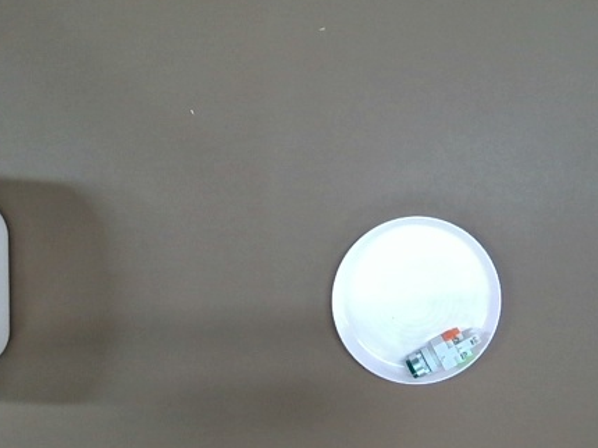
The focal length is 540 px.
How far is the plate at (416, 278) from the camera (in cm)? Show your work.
True size ≈ 18.3 cm
Edges: (333, 300), (499, 300)
Size in the image = 499 - 333 = 166 px
Depth = focal length * true size / size in the image = 540 * 18.3 / 166 = 59.5 cm
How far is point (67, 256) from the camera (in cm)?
60.9
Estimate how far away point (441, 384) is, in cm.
61.3
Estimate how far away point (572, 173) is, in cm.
58.6
